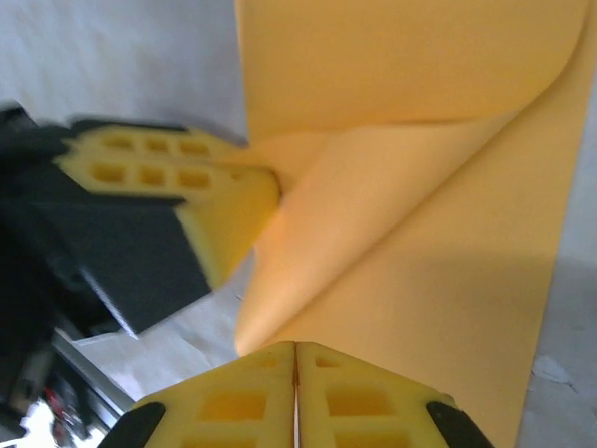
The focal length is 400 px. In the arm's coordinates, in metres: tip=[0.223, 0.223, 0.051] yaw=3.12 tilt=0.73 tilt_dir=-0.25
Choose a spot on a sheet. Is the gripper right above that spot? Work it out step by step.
Sheet: at (405, 77)
Where the gripper would land: (384, 293)
Offset right in the image ≈ 0.002 m
Offset up in the image ≈ 0.064 m
Image right, in the arm's axes = (cos(yaw), sin(yaw)) = (cos(3.12), sin(3.12)) = (-1.000, 0.022)
Image up, in the arm's axes = (-sin(yaw), cos(yaw)) = (-0.022, -1.000)
Move = offset right × image right + offset up × image up = 0.002 × (-1.000, 0.022) + 0.064 × (-0.022, -1.000) = (-0.003, -0.064) m
Target = tip + move = (0.223, 0.223) + (-0.003, -0.064) = (0.220, 0.159) m
Distance to move = √((-0.003)² + (-0.064)²) = 0.064 m
Lined up (within 0.02 m)? 0.064 ≥ 0.02, so no
